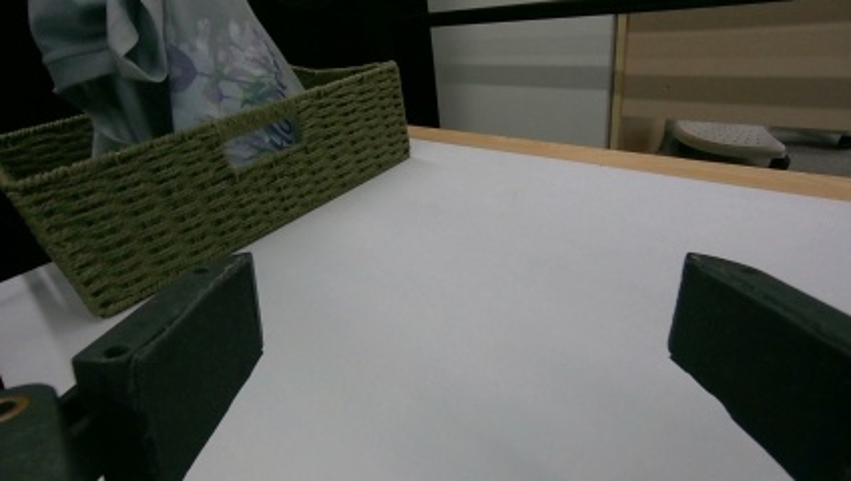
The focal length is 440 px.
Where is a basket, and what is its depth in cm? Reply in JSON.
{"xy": [139, 211], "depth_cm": 35.3}
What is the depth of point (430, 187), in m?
0.482
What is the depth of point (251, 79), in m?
0.410
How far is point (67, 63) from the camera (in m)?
0.359
